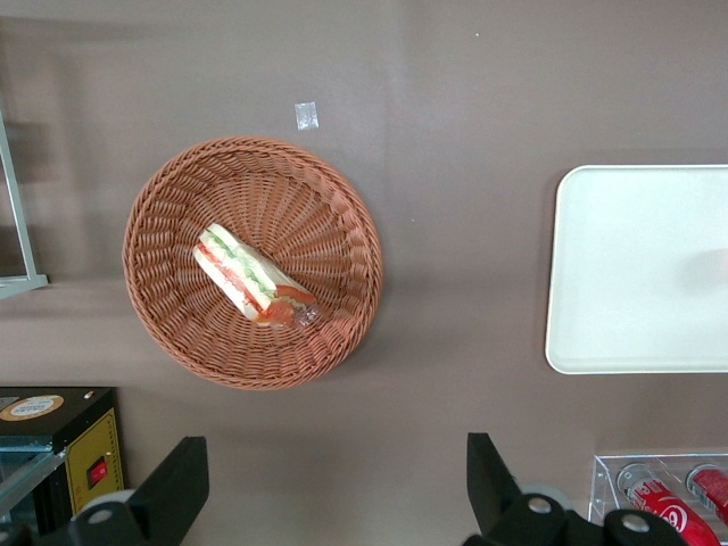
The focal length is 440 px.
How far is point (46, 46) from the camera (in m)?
0.507
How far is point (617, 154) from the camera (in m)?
0.525
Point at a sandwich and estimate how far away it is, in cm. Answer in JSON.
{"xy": [255, 276], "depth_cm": 45.4}
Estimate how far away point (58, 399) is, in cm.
55.3
